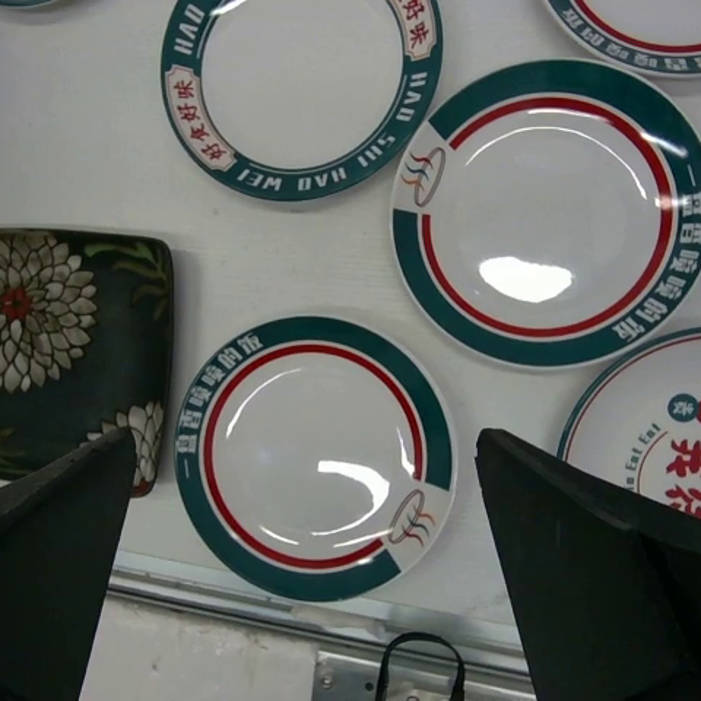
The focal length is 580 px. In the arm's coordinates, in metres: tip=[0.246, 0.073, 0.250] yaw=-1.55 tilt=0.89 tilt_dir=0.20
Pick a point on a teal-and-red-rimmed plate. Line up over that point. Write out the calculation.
Teal-and-red-rimmed plate: at (671, 427)
Going straight down, the gripper lands at: (381, 397)
Error right in the picture ≈ 0.185 m
Error up in the picture ≈ -0.019 m
Picture right, in the arm's axes = (cos(yaw), sin(yaw)) = (cos(-1.55), sin(-1.55)) = (0.021, -1.000)
Picture up, in the arm's axes = (-sin(yaw), cos(yaw)) = (1.000, 0.021)
Move = error right * picture right + error up * picture up = 0.185 * (0.021, -1.000) + (-0.019) * (1.000, 0.021) = (-0.015, -0.185) m
New position = tip + move = (0.246, 0.073) + (-0.015, -0.185) = (0.231, -0.112) m
Distance to move = sqrt((-0.015)^2 + (-0.185)^2) = 0.186 m
Lined up before moving (within 0.02 m)? 0.186 >= 0.02, so no
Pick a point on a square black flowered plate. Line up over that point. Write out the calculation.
Square black flowered plate: at (57, 346)
Going straight down, the gripper lands at: (381, 397)
Error right in the picture ≈ -0.243 m
Error up in the picture ≈ 0.039 m
Picture right, in the arm's axes = (cos(yaw), sin(yaw)) = (cos(-1.55), sin(-1.55)) = (0.021, -1.000)
Picture up, in the arm's axes = (-sin(yaw), cos(yaw)) = (1.000, 0.021)
Move = error right * picture right + error up * picture up = -0.243 * (0.021, -1.000) + 0.039 * (1.000, 0.021) = (0.034, 0.244) m
New position = tip + move = (0.246, 0.073) + (0.034, 0.244) = (0.280, 0.317) m
Distance to move = sqrt(0.034^2 + 0.244^2) = 0.246 m
Lined up before moving (within 0.02 m)? 0.246 >= 0.02, so no
